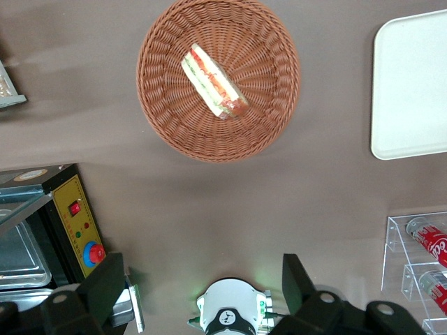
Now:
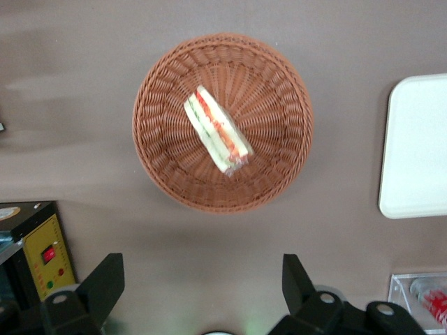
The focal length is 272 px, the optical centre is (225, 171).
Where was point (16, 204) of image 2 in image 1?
[43, 167]
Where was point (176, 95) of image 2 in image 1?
[174, 55]
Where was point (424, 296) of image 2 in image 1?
[418, 232]
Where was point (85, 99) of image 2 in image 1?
[94, 67]
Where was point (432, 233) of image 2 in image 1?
[425, 173]
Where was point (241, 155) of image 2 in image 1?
[232, 99]
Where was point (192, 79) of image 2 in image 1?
[187, 39]
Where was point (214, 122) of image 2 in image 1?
[207, 74]
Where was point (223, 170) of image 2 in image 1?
[218, 114]
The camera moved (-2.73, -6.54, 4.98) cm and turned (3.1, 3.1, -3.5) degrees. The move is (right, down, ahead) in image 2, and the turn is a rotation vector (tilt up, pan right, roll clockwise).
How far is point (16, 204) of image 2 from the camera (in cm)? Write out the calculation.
Match in image 1: (43, 167)
Lens distortion: small
Without the rotation = (43, 167) rotated by (-3.1, -3.1, 3.5) degrees = (21, 170)
Parallax in y = 170 − 204 = -34 px
Pixels from centre = 170 − 171 = -1 px
Depth = (focal length × move down − pixels from centre × move ahead) ÷ parallax = (272 × (-6.54) − (-1) × 4.98) ÷ (-34) = (-1778.88 − (-4.98)) ÷ (-34) = -1773.9 ÷ (-34) = 52.2 cm
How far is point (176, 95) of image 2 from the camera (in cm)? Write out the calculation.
Match in image 1: (174, 55)
Lens distortion: small
Without the rotation = (174, 55) rotated by (-3.1, -3.1, 3.5) degrees = (167, 68)
Parallax in y = 68 − 95 = -27 px
Pixels from centre = 68 − 171 = -103 px
Depth = (focal length × move down − pixels from centre × move ahead) ÷ parallax = (272 × (-6.54) − (-103) × 4.98) ÷ (-27) = (-1778.88 − (-512.94)) ÷ (-27) = -1265.94 ÷ (-27) = 46.9 cm
